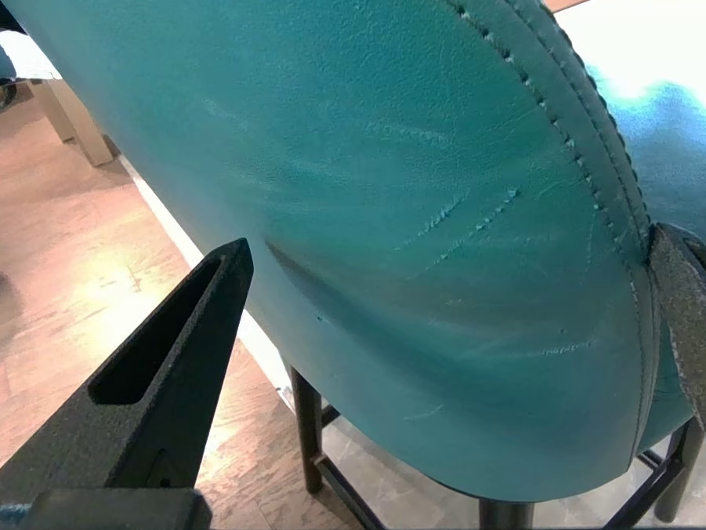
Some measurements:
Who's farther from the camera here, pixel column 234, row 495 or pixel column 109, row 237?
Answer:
pixel column 109, row 237
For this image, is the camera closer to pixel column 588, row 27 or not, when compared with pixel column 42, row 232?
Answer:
no
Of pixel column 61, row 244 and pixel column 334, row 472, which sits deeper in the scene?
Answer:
pixel column 61, row 244
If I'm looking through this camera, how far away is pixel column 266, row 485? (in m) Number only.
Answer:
0.80
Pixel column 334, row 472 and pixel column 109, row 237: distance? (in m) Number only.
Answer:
0.95
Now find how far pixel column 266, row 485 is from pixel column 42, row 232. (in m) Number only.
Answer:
1.07
